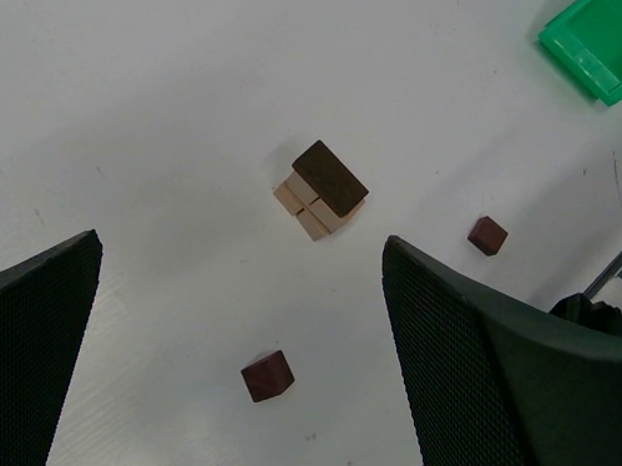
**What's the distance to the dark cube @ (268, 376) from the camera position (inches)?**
16.3 in from the camera.

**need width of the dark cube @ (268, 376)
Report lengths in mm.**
It measures about 37 mm.

